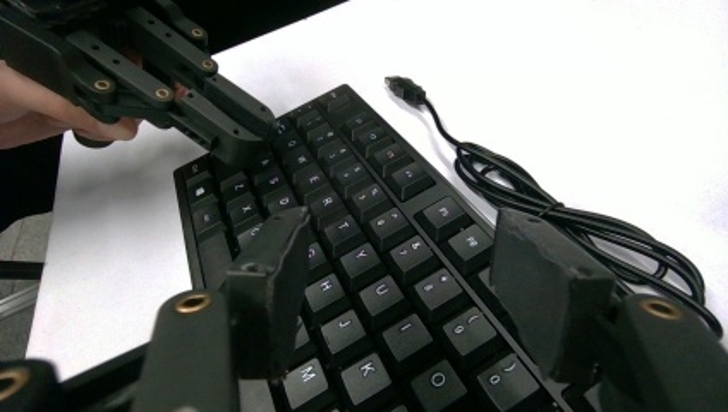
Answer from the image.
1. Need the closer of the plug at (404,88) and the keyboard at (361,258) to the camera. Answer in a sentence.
For the plug at (404,88) versus the keyboard at (361,258), closer to the camera is the keyboard.
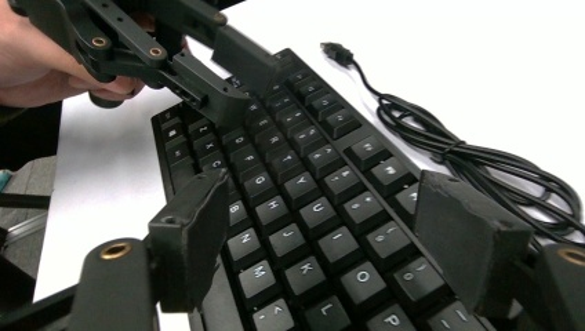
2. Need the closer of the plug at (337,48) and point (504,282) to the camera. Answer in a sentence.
For the plug at (337,48) versus point (504,282), closer to the camera is point (504,282).
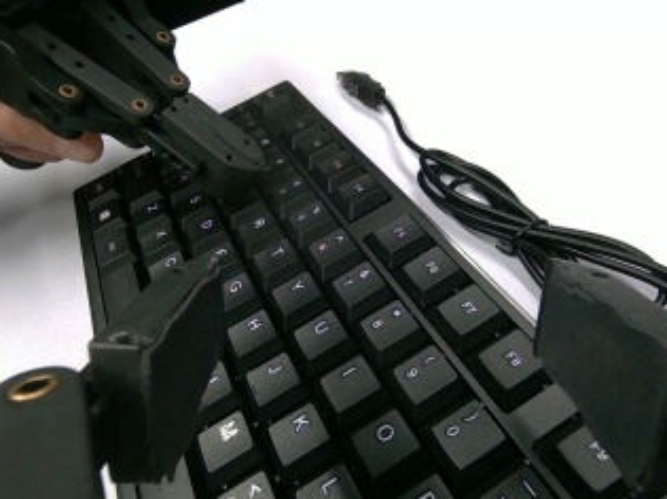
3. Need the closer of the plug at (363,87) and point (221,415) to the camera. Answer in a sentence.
For the plug at (363,87) versus point (221,415), closer to the camera is point (221,415).
